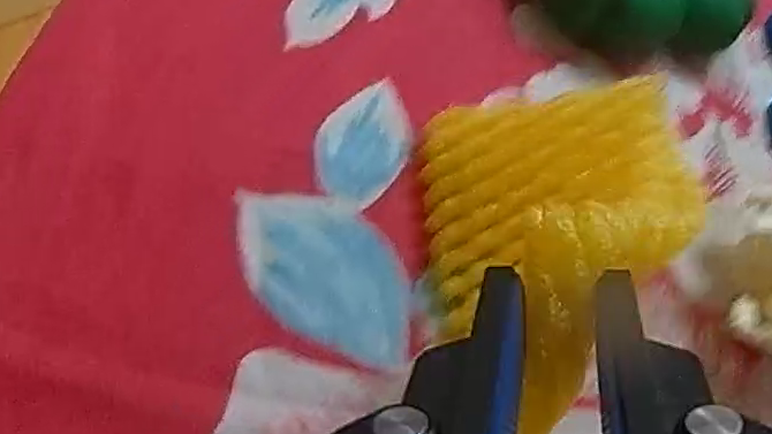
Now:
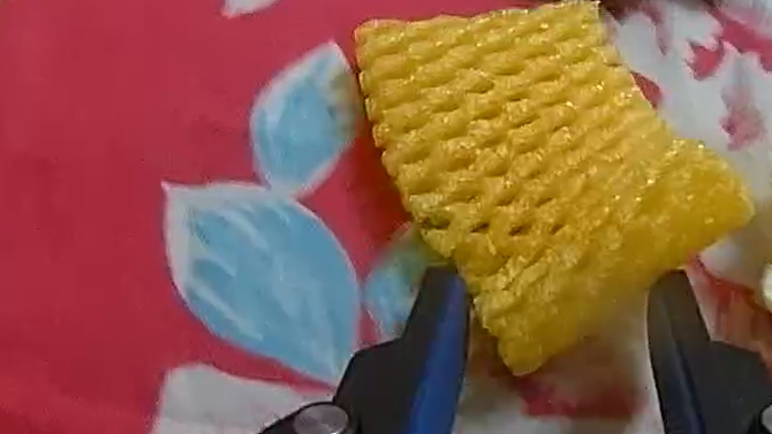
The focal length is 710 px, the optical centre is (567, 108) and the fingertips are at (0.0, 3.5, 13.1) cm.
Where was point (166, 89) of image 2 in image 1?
[235, 108]
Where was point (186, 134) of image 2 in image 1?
[254, 150]
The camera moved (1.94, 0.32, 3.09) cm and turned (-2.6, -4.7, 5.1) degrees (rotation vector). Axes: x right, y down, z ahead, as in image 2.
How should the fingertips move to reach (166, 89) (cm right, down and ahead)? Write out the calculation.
Match in image 1: (235, 108)
Lens distortion: too large to triangulate
Depth by eye ≈ 13.8 cm
Right of the camera ≈ -8.8 cm
Down from the camera ≈ -0.4 cm
From the fingertips = (right, down, depth) − fingertips = (-8.8, -0.4, 13.8) − (0.0, 3.5, 13.1) = (-8.8, -3.9, 0.7) cm
Between the fingers? no
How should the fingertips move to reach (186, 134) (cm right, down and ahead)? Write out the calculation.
Match in image 1: (254, 150)
Lens distortion: too large to triangulate
Depth by eye ≈ 13.3 cm
Right of the camera ≈ -8.0 cm
Down from the camera ≈ 0.5 cm
From the fingertips = (right, down, depth) − fingertips = (-8.0, 0.5, 13.3) − (0.0, 3.5, 13.1) = (-8.0, -3.0, 0.2) cm
Between the fingers? no
